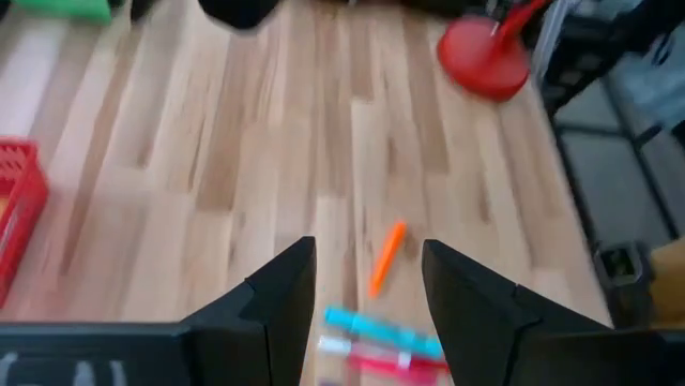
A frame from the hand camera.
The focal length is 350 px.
Is the claim 'the red basket located at 23,178 is not on the left side of the photo' correct?
no
To push the red basket located at 23,178 off the nearer of the photo's left and right edges, which side of it do I poke, right or left?
right
